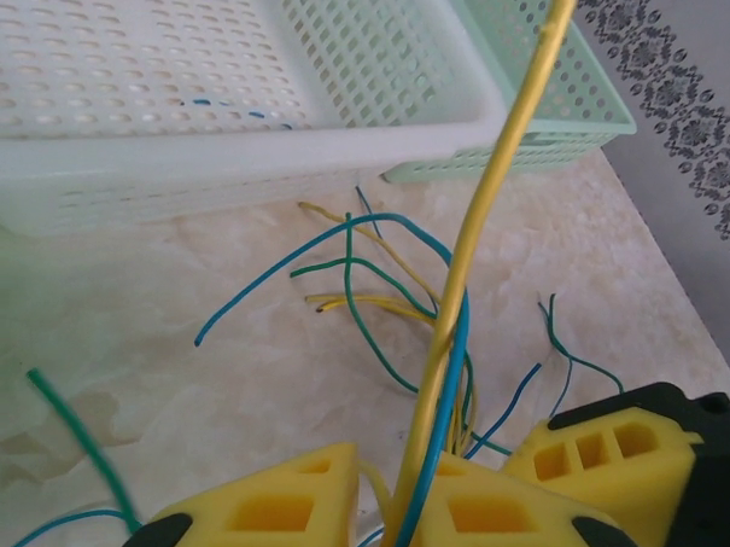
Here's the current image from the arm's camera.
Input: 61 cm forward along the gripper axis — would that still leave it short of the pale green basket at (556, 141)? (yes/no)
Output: no
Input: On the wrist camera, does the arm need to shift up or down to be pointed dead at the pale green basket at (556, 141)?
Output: up
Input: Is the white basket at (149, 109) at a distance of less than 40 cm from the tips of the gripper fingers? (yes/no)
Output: yes
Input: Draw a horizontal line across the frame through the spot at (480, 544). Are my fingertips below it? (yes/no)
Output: no
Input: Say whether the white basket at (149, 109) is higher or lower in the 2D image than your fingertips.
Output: higher
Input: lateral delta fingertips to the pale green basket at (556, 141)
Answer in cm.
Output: 13.7 cm to the right
